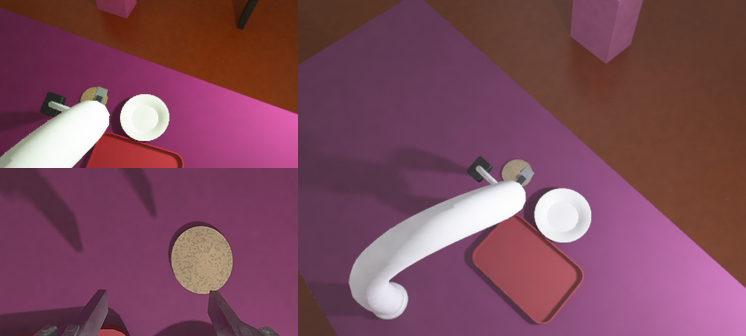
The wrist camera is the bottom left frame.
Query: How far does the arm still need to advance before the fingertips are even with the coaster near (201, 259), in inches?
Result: Estimated 2.7 in.
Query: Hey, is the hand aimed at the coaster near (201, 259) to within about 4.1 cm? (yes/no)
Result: No.
